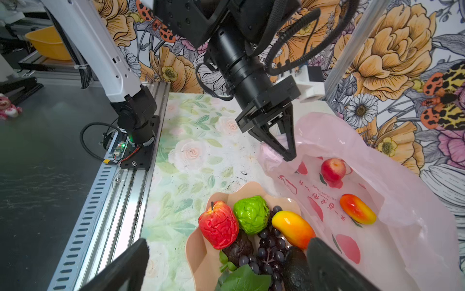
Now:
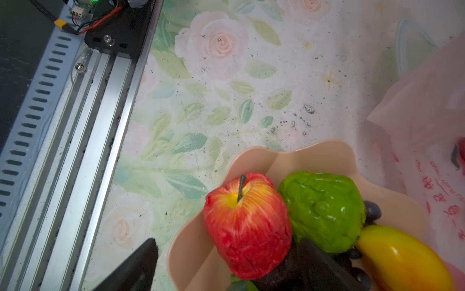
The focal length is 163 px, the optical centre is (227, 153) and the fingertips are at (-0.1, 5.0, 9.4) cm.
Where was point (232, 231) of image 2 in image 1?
[210, 219]
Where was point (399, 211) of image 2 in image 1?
[289, 205]
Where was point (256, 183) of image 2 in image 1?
[217, 202]
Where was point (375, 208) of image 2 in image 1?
[279, 207]
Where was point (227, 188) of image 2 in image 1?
[206, 208]
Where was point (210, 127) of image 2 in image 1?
[193, 194]
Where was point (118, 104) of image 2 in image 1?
[140, 194]
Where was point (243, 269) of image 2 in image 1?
[219, 239]
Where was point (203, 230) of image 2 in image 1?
[200, 239]
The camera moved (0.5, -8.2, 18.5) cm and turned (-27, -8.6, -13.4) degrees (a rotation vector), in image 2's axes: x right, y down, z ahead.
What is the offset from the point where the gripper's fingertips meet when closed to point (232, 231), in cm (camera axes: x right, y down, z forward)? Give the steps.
Match in image 1: (210, 219)
Lens distortion: small, but non-square pixels can throw off triangulation
Depth by eye ~ 10.3 cm
Right of the camera ~ 0.3 cm
Down from the camera ~ 4.5 cm
From the fingertips = (right, down, depth) - fingertips = (0.3, 4.5, 10.3) - (-0.1, 5.0, 9.4) = (0.4, -0.5, 0.9) cm
Would closing now pinch that exact spot? maybe
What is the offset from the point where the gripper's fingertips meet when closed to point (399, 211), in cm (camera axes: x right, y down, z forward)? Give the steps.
Match in image 1: (289, 205)
Lens distortion: small
With the camera's turn undone = (289, 205) rotated by (27, 8.6, 13.4) degrees = (309, 144)
Disparity in x = 309 - 399 = -90 px
Pixels from centre = 309 - 227 = 82 px
Depth = (focal length * move right - pixels from centre * move ahead) / disparity = (163 * 0.5 - 82 * 18.5) / (-90) = (81.5 - 1517) / (-90) = -1435.5 / (-90) = 15.9 cm
Right of the camera ~ 16.9 cm
Down from the camera ~ 5.2 cm
From the fingertips = (right, down, depth) - fingertips = (16.9, 5.2, 15.9) - (-0.1, 5.0, 9.4) = (17.0, 0.2, 6.5) cm
Would closing now pinch that exact spot? no
